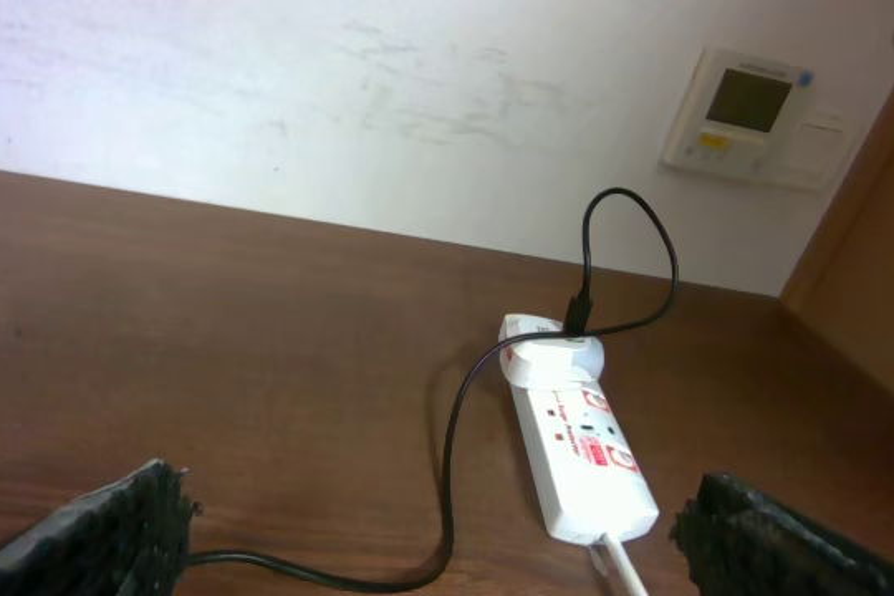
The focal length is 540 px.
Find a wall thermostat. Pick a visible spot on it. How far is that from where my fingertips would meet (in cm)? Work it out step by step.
Where the fingertips would meet: pixel (439, 493), depth ≈ 9.5 cm
Wall thermostat: pixel (752, 134), depth ≈ 61.0 cm
Ahead = object depth - fingertip depth = 61.0 - 9.5 = 51.5 cm
Right of the fingertips ≈ 35.7 cm
Down from the fingertips ≈ -22.0 cm
Distance = sqrt(ahead^2 + right^2 + down^2) = sqrt(51.5^2 + 35.7^2 + (-22.0)^2) = 66.4 cm
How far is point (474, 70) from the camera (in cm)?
55.3
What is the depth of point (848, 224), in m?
0.641
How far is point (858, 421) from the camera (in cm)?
48.8
